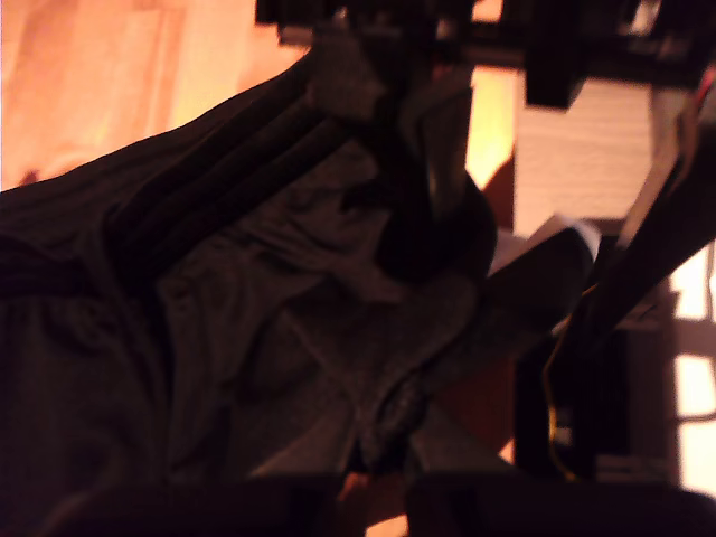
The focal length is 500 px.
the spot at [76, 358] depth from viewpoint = 30.9 centimetres.
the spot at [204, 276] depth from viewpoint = 29.5 centimetres.
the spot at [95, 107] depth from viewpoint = 37.1 centimetres.
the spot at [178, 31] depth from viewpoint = 37.0 centimetres.
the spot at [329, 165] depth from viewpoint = 28.1 centimetres.
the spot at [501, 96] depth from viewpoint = 31.0 centimetres.
